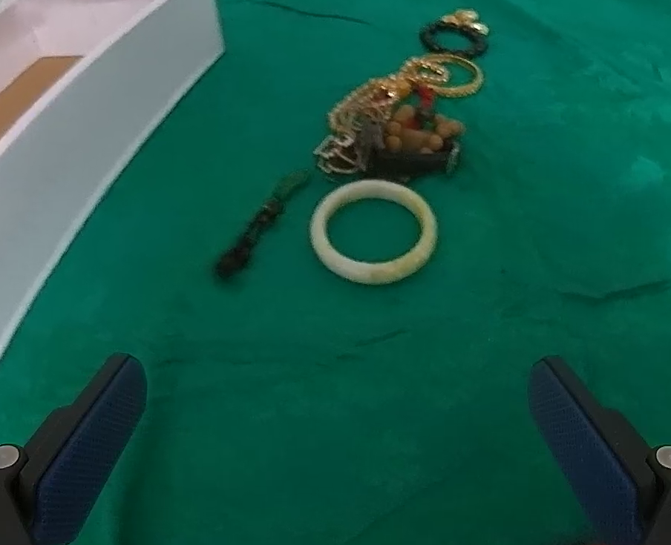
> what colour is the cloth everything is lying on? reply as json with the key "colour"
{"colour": "green"}
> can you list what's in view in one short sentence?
there's a pale bangle, a dark braided cord, a pile of chains and beads, a gold bangle, a dark bracelet with gold bits, part of a white container and two gripper fingers, all on a cloth.
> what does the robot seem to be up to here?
picking up or sorting jewelry
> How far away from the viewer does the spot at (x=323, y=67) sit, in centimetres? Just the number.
40.0
